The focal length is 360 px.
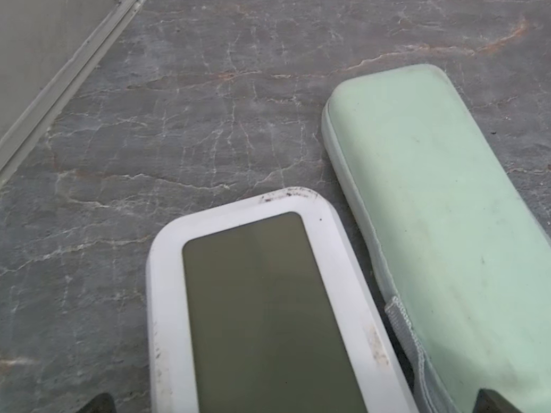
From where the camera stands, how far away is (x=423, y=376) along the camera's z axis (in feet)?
0.386

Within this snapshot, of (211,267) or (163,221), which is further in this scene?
(163,221)

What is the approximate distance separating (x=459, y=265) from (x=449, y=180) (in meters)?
0.039

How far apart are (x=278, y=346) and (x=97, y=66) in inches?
10.31

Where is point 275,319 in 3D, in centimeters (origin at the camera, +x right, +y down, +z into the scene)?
(0.1, 3.3, 11.3)

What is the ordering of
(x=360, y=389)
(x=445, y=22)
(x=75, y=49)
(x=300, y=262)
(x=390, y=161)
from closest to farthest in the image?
(x=360, y=389), (x=300, y=262), (x=390, y=161), (x=445, y=22), (x=75, y=49)

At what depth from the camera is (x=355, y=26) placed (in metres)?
0.305

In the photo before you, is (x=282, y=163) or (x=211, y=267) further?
(x=282, y=163)

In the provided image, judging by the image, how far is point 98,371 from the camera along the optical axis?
0.504 ft

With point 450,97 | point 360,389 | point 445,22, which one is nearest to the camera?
point 360,389

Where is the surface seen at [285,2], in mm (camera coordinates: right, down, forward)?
(11, -175, 332)

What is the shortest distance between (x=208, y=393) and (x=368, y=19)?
307 millimetres

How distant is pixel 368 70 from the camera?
269mm

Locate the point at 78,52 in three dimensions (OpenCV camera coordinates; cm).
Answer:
(-19.6, -14.4, 37.5)

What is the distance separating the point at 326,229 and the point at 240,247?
3.2 centimetres

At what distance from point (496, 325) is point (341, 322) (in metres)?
0.055

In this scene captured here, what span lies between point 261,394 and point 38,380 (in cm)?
10.9

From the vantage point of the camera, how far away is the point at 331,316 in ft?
0.367

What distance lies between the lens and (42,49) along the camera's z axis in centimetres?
33.5

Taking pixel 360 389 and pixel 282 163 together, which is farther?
pixel 282 163

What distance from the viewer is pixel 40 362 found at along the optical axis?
157 mm

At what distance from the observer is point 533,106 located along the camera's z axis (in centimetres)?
24.0

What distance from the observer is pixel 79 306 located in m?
0.171
